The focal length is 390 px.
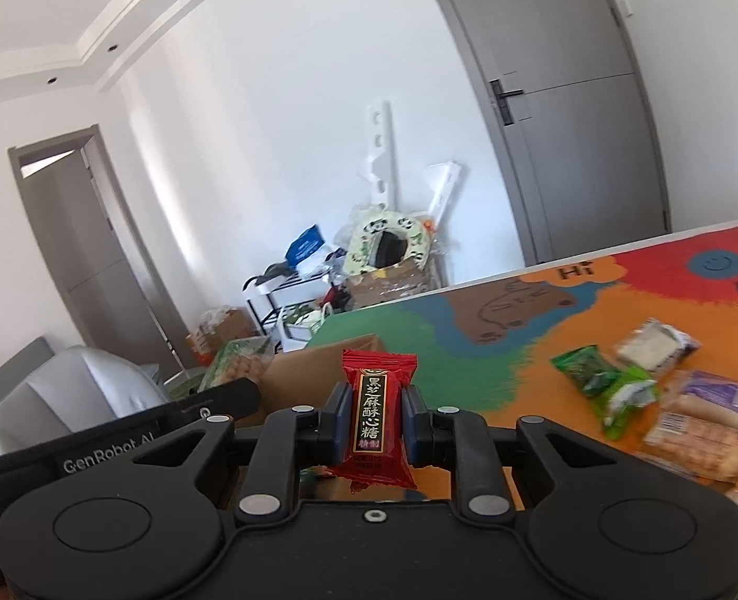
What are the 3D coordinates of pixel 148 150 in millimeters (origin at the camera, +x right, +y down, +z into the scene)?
(-1528, -1030, 2259)

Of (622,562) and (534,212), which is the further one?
(534,212)

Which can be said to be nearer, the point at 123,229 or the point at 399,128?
the point at 399,128

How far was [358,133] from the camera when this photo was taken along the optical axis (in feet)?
6.080

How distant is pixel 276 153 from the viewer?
6.649 feet

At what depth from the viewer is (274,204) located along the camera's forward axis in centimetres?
217.8

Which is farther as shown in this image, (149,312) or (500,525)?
(149,312)

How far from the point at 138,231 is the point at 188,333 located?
84.3 centimetres

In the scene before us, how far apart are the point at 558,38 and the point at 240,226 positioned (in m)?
2.066

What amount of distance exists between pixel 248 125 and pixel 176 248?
3.623 feet

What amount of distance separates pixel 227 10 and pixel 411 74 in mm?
1174

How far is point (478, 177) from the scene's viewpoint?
1786 millimetres

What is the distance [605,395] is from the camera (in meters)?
0.258

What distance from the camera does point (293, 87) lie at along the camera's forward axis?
182.9 centimetres

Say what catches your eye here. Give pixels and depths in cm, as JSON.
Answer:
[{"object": "mat", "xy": [469, 341], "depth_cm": 45.6}, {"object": "red candy packet", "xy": [375, 419], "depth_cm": 12.2}, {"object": "white-filled packet", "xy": [652, 346], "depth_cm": 27.5}, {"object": "green packet", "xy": [600, 382], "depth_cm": 27.3}]

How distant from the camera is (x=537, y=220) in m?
1.788

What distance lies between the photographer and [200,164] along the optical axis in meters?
2.197

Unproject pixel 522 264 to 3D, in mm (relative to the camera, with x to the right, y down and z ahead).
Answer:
(791, -183, 1912)
